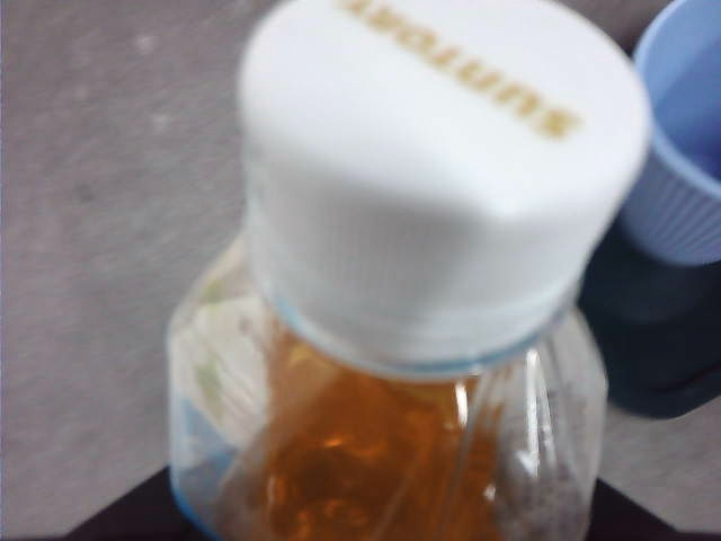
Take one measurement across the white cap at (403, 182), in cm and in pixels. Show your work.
Physical span ≈ 17.5 cm
Edge pixels: (249, 182), (630, 182)
Apparent span = 630 − 249 = 381 px
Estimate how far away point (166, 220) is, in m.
0.34
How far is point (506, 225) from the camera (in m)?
0.20
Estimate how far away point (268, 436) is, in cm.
10.4
